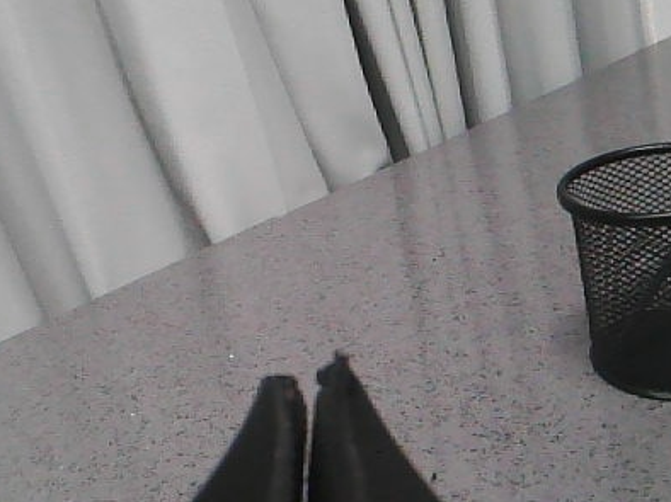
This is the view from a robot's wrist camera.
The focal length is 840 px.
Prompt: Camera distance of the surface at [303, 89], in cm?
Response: 80.4

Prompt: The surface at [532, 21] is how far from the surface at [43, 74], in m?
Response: 0.546

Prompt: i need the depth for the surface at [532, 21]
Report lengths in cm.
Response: 92.1

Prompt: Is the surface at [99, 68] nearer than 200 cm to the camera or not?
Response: Yes

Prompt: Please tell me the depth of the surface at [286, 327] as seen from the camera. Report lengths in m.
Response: 0.559

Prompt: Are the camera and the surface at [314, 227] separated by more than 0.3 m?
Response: Yes

